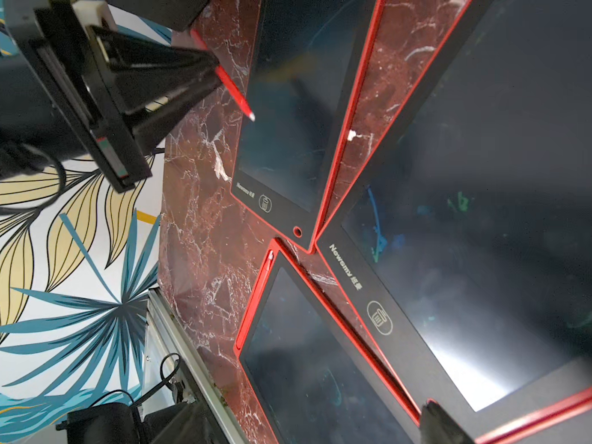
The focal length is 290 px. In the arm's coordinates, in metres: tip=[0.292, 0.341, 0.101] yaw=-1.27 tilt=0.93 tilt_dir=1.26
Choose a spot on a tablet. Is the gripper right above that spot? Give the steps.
Tablet: pixel (315, 38)
Spot straight below the gripper: (431, 357)
Gap right in the picture ~ -0.079 m
Gap up in the picture ~ 0.197 m
Picture right, in the arm's axes = (cos(yaw), sin(yaw)) = (cos(-1.27), sin(-1.27)) = (0.296, -0.955)
Picture up, in the arm's axes = (-sin(yaw), cos(yaw)) = (0.955, 0.296)
Move = gap right * picture right + gap up * picture up = -0.079 * (0.296, -0.955) + 0.197 * (0.955, 0.296) = (0.165, 0.134) m
Goal = tip + move = (0.292, 0.341) + (0.165, 0.134) = (0.457, 0.475) m
Length of the move = sqrt(0.165**2 + 0.134**2) = 0.213 m
Lined up (within 0.02 m)? 0.213 >= 0.02, so no
